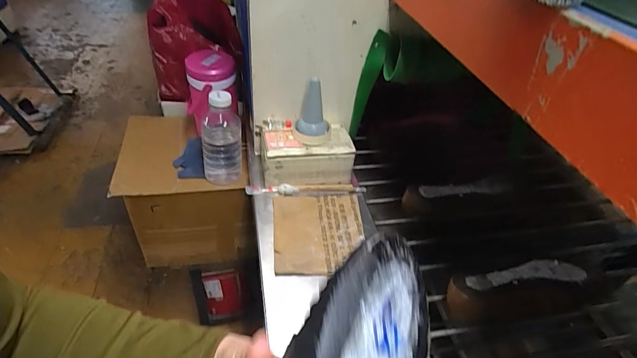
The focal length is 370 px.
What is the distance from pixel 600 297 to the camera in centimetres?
63.4

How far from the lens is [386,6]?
0.752m

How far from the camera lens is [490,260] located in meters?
0.846

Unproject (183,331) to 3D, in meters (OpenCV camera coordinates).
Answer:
(-0.114, 0.129, 0.309)

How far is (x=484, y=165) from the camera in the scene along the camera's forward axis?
3.867 ft

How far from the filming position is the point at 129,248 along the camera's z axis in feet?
5.468

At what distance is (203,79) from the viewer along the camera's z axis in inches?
35.66

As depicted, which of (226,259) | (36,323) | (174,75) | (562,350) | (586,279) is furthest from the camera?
(226,259)

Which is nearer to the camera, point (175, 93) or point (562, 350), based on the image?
point (562, 350)

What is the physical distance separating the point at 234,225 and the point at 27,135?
1.863 meters

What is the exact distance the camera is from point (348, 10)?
0.732m

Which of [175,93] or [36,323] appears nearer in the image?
[36,323]

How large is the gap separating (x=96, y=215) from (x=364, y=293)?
1.870 m

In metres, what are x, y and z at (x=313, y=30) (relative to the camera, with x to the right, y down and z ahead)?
(-0.010, -0.302, 0.745)

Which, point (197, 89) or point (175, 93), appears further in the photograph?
point (175, 93)

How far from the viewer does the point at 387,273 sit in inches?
10.55

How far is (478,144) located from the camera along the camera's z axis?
114.0 cm

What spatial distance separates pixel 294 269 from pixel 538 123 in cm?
43.7

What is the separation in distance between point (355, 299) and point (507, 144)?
108.8cm

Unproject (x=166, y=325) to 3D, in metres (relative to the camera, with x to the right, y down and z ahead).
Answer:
(-0.131, 0.126, 0.315)

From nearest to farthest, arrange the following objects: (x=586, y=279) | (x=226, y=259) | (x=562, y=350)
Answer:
(x=586, y=279) → (x=562, y=350) → (x=226, y=259)

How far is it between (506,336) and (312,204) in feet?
1.803

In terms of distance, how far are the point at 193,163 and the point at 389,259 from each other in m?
0.786
